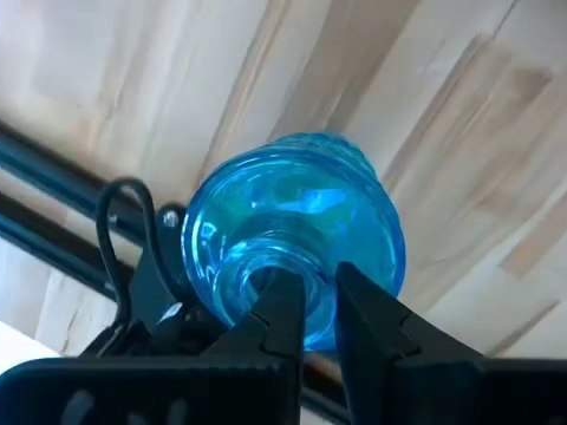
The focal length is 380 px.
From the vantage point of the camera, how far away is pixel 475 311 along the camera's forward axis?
0.782 feet

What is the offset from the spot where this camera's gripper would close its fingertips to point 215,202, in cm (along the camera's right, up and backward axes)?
(-3.2, 2.3, -0.7)

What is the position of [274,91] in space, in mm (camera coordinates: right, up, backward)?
(-5, 68, -214)

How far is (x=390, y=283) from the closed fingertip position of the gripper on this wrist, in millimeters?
21

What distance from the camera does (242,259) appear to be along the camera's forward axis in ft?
0.340

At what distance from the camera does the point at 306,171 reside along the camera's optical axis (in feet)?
0.361

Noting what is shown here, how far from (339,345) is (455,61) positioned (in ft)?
0.543

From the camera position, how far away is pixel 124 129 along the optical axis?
0.795ft

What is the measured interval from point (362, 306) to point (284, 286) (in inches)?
0.75

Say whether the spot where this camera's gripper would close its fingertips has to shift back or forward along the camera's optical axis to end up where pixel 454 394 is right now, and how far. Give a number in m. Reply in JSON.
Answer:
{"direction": "back", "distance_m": 0.068}

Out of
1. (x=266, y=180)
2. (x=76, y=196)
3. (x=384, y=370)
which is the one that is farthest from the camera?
(x=76, y=196)

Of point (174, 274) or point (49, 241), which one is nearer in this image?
point (174, 274)

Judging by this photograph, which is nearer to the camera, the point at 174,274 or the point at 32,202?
the point at 174,274

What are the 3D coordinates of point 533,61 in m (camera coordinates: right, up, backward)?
(0.121, 0.073, -0.183)

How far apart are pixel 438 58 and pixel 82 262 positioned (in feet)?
0.833

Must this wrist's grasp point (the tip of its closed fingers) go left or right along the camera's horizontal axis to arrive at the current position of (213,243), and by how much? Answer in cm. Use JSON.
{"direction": "left", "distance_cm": 3.2}

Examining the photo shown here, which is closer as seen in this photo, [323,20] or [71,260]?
[323,20]

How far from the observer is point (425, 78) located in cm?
19.6

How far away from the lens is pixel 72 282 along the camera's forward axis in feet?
0.908

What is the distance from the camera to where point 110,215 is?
0.244 meters

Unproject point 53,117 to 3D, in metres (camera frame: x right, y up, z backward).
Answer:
(-0.150, 0.062, -0.250)

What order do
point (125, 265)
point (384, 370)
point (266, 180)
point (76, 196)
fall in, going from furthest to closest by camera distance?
point (125, 265) > point (76, 196) > point (266, 180) > point (384, 370)

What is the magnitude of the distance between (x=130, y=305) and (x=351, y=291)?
0.611 feet

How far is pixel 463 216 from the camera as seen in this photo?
0.218 metres

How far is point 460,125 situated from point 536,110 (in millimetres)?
36

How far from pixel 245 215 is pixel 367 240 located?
3.7cm

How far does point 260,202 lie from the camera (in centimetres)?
11.2
